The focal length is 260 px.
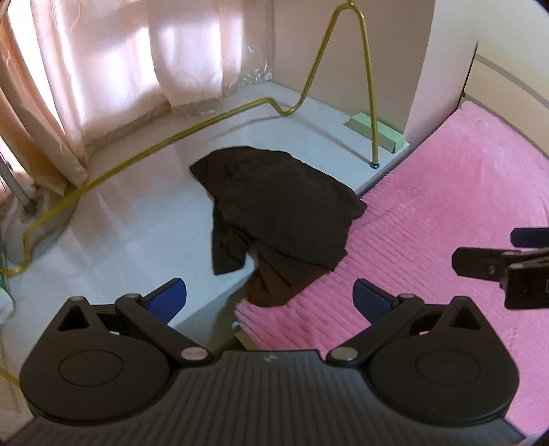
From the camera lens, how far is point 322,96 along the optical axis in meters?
0.94

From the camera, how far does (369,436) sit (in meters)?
0.04

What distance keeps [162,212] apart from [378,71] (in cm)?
81.5

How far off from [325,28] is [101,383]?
3.442 feet

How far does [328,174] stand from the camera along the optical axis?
2.311ft

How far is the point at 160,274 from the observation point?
1.671 ft

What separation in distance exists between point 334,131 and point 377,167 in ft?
0.71

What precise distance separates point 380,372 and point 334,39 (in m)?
1.01

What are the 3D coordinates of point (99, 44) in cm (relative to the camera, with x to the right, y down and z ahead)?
(-56.2, -58.7, 51.1)

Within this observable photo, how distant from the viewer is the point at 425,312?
83 mm

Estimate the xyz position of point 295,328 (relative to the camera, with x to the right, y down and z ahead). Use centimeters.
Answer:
(4.2, 19.3, 45.8)

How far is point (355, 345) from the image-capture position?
66mm

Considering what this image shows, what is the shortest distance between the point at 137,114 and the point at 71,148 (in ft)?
0.98

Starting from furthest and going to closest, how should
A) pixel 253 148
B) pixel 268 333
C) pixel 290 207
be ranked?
1. pixel 253 148
2. pixel 290 207
3. pixel 268 333

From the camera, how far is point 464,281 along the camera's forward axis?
0.50 metres

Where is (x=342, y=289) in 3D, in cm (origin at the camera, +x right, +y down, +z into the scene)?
(14.2, 12.9, 50.3)

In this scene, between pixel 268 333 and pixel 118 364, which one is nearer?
pixel 118 364

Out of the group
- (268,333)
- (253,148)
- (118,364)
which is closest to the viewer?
(118,364)

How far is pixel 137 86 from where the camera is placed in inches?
28.19

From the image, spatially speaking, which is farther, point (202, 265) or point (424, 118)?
point (424, 118)

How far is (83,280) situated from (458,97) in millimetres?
2043

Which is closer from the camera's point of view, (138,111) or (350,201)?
(350,201)

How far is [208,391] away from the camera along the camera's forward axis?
0.05m
